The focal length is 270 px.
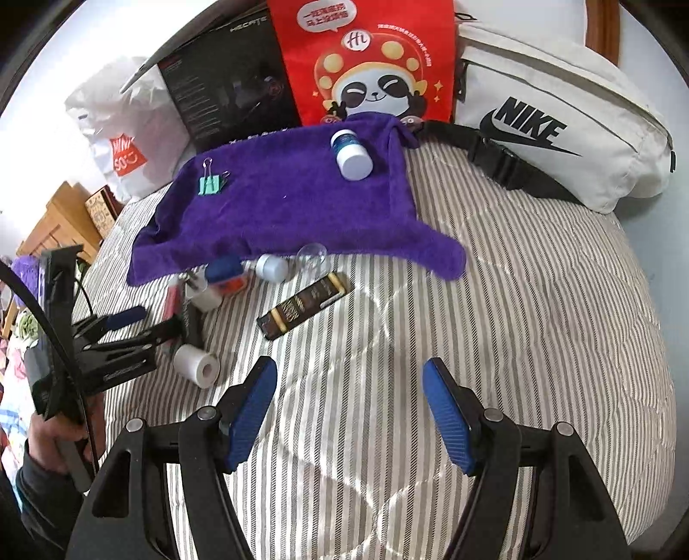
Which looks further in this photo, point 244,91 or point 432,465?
point 244,91

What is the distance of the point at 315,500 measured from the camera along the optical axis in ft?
0.46

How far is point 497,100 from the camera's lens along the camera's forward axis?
0.763ft

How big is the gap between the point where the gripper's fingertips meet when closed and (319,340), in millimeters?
77

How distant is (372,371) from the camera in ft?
0.60

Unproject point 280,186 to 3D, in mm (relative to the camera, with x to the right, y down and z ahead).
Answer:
(-86, -132, 303)

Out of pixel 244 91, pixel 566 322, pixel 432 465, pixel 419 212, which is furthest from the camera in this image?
pixel 244 91

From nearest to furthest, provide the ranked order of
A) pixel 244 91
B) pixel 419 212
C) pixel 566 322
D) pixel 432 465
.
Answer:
pixel 432 465 → pixel 566 322 → pixel 419 212 → pixel 244 91

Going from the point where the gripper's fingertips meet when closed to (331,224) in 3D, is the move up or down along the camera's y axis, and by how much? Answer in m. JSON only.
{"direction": "up", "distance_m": 0.092}

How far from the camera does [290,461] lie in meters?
0.16

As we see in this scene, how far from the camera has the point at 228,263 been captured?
214 millimetres

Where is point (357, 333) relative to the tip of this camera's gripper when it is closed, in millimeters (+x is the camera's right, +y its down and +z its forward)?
(4, -6, 71)

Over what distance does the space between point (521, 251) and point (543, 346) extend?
0.09 metres

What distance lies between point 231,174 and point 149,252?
174mm

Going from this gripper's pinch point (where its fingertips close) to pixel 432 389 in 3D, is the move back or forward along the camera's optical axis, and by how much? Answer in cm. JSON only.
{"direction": "back", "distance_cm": 2.6}

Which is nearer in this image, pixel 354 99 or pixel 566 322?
pixel 566 322

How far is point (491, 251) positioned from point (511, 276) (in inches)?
1.20

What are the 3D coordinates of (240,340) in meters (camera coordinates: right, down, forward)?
(-0.095, 0.041, 0.211)

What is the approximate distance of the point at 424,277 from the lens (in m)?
0.22

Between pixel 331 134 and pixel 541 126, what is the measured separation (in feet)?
0.92

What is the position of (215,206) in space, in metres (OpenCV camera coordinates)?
(-0.179, -0.115, 0.307)

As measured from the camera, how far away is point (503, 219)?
23.8cm

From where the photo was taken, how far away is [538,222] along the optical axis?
0.23m

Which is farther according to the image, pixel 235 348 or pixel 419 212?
pixel 419 212

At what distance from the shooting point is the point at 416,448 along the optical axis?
151 mm

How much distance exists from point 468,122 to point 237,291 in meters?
0.37

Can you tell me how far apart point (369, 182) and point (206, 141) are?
1.078ft
